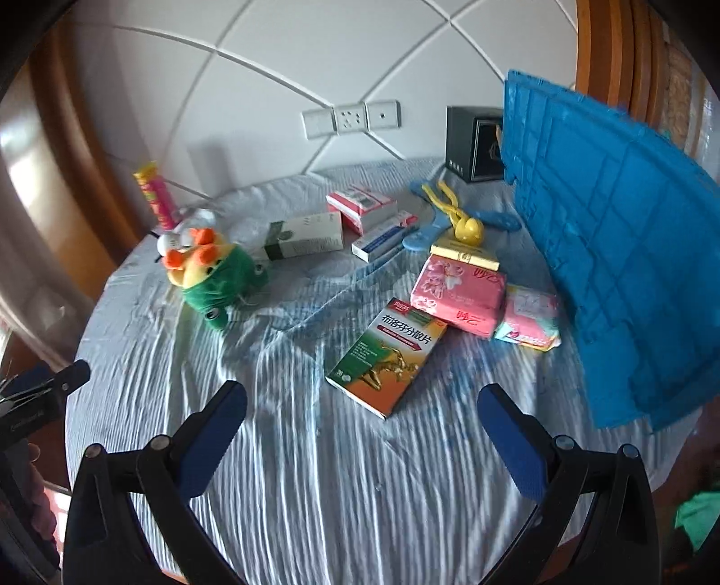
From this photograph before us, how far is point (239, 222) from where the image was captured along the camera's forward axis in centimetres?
58.9

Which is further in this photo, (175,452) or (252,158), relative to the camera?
(252,158)

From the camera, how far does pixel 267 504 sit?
238 mm

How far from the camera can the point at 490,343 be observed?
0.338 metres

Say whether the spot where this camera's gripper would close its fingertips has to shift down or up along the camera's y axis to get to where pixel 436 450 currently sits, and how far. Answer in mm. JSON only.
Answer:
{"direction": "down", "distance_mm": 123}

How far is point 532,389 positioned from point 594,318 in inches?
4.60

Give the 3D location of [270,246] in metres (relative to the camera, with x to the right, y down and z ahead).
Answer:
(-0.157, -0.102, 0.463)

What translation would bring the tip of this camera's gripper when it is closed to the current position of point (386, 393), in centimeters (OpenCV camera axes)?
(2.9, 6.2, 16.6)

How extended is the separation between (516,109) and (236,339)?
1.977ft

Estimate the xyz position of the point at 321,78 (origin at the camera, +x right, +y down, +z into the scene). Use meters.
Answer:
(-0.098, -0.569, 0.520)

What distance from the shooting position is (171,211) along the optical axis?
0.614 meters

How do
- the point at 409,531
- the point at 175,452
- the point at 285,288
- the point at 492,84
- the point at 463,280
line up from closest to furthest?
the point at 175,452 < the point at 409,531 < the point at 463,280 < the point at 285,288 < the point at 492,84

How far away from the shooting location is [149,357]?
1.236 ft

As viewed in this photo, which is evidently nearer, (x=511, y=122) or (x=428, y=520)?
(x=428, y=520)

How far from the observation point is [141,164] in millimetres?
572

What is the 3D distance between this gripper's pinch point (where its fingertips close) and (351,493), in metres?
0.201

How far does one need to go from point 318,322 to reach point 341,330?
3.3 centimetres

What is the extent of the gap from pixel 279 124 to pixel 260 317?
540 mm

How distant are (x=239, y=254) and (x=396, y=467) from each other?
1.203ft

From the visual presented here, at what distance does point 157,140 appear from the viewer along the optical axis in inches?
21.12

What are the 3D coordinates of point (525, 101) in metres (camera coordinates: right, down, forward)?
(0.266, -0.324, 0.293)

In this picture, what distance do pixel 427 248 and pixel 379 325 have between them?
168 mm

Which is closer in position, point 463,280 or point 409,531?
point 409,531

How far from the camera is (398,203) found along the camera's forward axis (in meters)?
0.559

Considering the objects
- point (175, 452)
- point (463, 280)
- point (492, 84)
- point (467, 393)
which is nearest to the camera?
point (175, 452)

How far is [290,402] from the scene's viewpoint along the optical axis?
1.043 ft

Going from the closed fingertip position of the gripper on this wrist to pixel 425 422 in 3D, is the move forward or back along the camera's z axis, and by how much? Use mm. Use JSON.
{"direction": "forward", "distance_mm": 158}
